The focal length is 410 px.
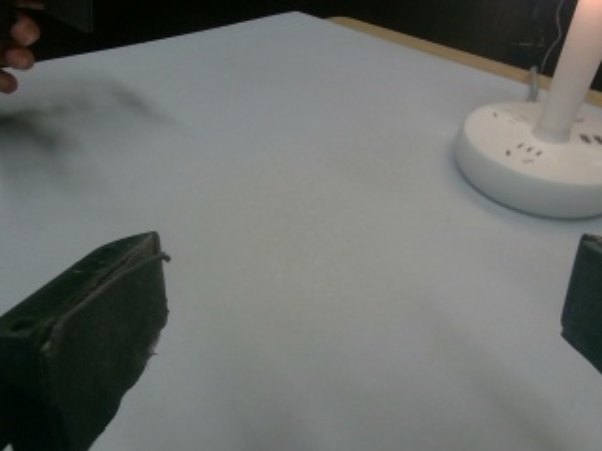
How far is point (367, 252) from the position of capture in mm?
231

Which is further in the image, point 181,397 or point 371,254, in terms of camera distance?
point 371,254

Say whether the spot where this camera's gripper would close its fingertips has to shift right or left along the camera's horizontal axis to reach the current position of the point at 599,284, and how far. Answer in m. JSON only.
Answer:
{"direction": "right", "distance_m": 0.043}

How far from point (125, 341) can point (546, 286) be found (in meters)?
0.210

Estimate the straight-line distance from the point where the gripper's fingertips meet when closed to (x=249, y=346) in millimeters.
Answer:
98

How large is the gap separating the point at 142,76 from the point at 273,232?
0.291 meters

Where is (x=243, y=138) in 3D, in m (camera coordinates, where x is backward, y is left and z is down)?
(-0.334, 0.046, -0.071)

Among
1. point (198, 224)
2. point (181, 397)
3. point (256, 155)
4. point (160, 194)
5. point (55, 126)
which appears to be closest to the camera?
point (181, 397)

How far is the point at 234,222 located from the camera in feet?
0.836

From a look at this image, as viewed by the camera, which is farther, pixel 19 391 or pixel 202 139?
pixel 202 139

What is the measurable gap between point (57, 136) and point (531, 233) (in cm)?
36.1

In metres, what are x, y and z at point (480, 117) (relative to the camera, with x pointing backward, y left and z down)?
(-0.292, -0.131, -0.079)

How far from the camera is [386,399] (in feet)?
0.548

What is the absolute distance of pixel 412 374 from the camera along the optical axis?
0.175m

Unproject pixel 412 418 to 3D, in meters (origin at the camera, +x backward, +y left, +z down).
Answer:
(-0.160, -0.045, 0.077)

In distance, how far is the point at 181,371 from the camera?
18.0cm

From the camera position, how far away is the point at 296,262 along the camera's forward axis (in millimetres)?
228

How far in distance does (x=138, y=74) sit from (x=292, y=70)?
16.3cm

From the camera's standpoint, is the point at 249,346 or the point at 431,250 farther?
the point at 431,250

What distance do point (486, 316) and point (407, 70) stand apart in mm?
330

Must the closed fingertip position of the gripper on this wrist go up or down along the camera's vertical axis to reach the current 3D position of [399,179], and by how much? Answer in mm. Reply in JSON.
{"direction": "up", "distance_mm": 41}

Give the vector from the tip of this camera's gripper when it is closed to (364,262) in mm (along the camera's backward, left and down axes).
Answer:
(-115, -21, 12)

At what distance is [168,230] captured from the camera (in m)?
0.251

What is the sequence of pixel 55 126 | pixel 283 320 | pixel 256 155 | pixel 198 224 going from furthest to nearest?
pixel 55 126 → pixel 256 155 → pixel 198 224 → pixel 283 320

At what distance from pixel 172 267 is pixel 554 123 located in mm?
251

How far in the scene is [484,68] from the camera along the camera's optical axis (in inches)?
19.57

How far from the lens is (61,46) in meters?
0.516
